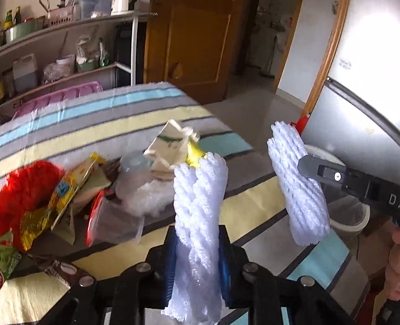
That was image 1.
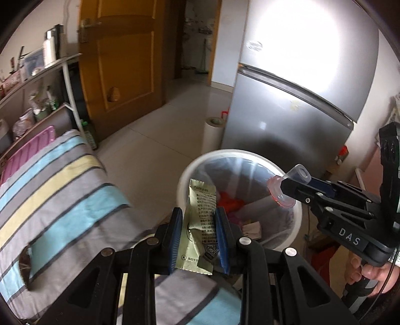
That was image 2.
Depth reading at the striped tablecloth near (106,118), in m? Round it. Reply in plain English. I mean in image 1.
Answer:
The camera is separated from the striped tablecloth near (106,118) by 0.29 meters.
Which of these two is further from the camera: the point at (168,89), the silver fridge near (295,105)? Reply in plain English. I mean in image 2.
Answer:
Of the point at (168,89) and the silver fridge near (295,105), the more distant from the viewpoint is the point at (168,89).
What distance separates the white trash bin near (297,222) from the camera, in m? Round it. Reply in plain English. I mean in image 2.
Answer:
From where the picture was taken, the white trash bin near (297,222) is about 0.22 meters away.
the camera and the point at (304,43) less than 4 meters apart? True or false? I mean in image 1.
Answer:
True
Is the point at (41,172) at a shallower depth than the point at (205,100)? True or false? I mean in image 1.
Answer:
True
